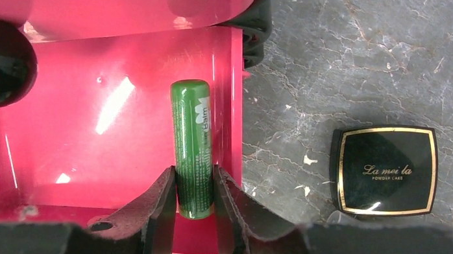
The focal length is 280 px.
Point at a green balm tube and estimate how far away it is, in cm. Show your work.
Position in the image: (190, 93)
Opposite edges: (189, 79), (196, 218)
Span in the image = √((196 − 189)² + (218 − 79)²) = 139 px
True span ≈ 6.7 cm
Depth = focal length × true span / span in the image = 280 × 6.7 / 139 = 13.5 cm
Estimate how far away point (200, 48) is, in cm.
15.6
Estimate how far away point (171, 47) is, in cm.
15.9
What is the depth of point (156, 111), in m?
0.170
